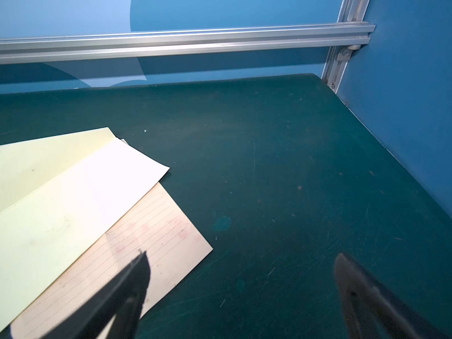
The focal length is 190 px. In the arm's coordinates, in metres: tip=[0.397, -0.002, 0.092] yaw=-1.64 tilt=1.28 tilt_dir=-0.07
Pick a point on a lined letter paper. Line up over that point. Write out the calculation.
Lined letter paper: pixel (154, 234)
Spot straight below the gripper: (238, 308)
Gap right in the image ≈ -0.084 m
Gap up in the image ≈ 0.054 m
Image right, in the arm's axes = (cos(yaw), sin(yaw)) = (cos(-1.64), sin(-1.64)) = (-0.069, -0.998)
Image up, in the arm's axes = (-sin(yaw), cos(yaw)) = (0.998, -0.069)
Move = gap right × image right + gap up × image up = -0.084 × (-0.069, -0.998) + 0.054 × (0.998, -0.069) = (0.060, 0.080) m
New position = tip + move = (0.397, -0.002) + (0.060, 0.080) = (0.457, 0.078) m
Distance to move = √(0.060² + 0.080²) = 0.100 m
Lined up to begin with (within 0.02 m)? 0.100 ≥ 0.02, so no
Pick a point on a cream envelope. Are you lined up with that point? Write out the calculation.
Cream envelope: pixel (55, 205)
Spot straight below the gripper: (238, 308)
Gap right in the image ≈ -0.203 m
Gap up in the image ≈ 0.083 m
Image right, in the arm's axes = (cos(yaw), sin(yaw)) = (cos(-1.64), sin(-1.64)) = (-0.069, -0.998)
Image up, in the arm's axes = (-sin(yaw), cos(yaw)) = (0.998, -0.069)
Move = gap right × image right + gap up × image up = -0.203 × (-0.069, -0.998) + 0.083 × (0.998, -0.069) = (0.097, 0.197) m
New position = tip + move = (0.397, -0.002) + (0.097, 0.197) = (0.494, 0.195) m
Distance to move = √(0.097² + 0.197²) = 0.220 m
Lined up (within 0.02 m)? 0.220 ≥ 0.02, so no
